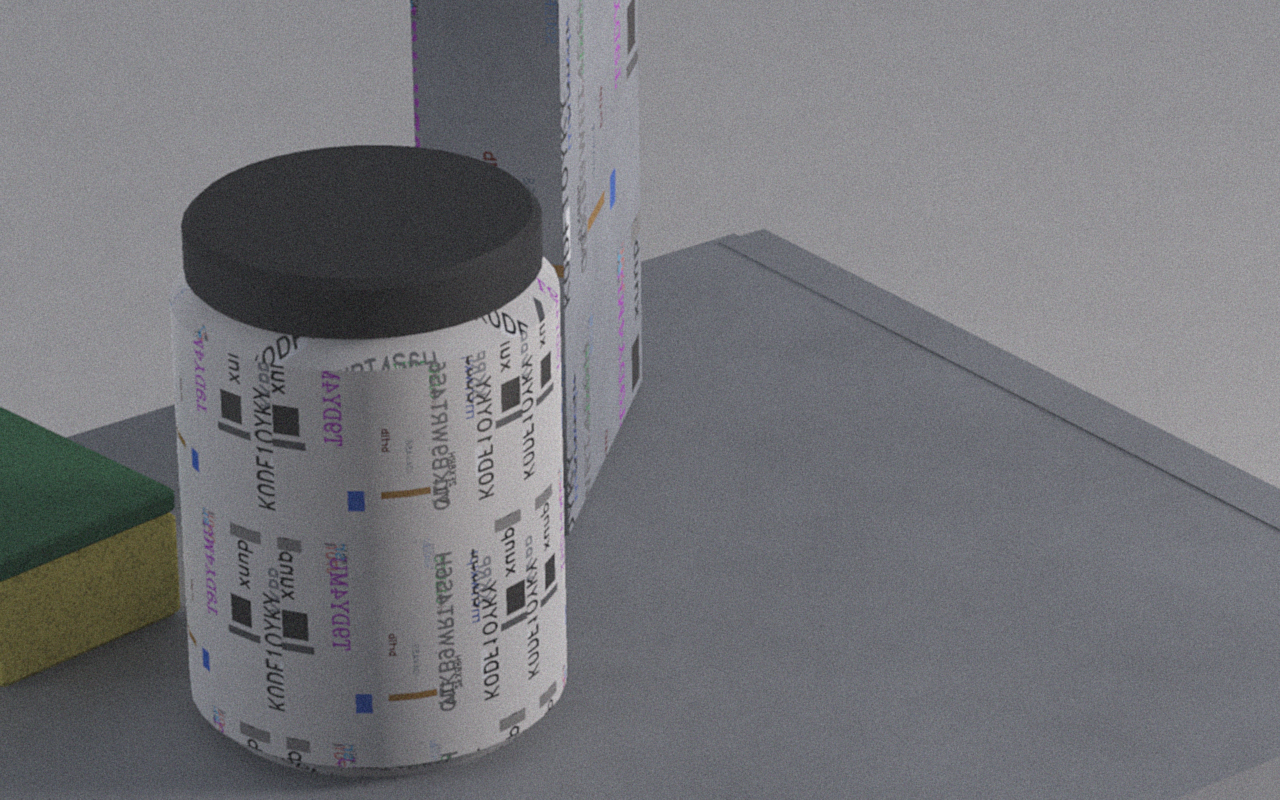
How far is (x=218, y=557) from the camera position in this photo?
1.153 metres

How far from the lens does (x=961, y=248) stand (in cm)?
220.2

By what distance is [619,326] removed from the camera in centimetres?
132.3

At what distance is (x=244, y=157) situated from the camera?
2307 mm

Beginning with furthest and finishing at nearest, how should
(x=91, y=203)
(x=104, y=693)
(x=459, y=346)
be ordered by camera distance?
(x=91, y=203), (x=104, y=693), (x=459, y=346)

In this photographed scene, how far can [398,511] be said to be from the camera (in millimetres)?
1132

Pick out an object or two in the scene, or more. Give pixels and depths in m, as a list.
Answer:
- jar (370, 459): 1.125 m

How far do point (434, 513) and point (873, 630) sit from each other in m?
0.144

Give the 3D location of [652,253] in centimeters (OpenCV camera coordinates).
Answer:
(0.5, -6.4, 220.1)

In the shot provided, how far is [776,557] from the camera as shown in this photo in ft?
4.154

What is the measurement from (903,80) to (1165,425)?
1.290 ft

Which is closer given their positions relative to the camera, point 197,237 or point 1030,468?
point 197,237

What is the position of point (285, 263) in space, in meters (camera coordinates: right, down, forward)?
(-0.079, -0.030, 1.121)

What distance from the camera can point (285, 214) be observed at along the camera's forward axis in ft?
3.759

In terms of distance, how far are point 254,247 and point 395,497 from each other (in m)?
0.064

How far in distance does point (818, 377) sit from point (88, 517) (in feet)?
0.780

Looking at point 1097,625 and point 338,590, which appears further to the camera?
point 1097,625

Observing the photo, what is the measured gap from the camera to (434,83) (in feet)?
4.043
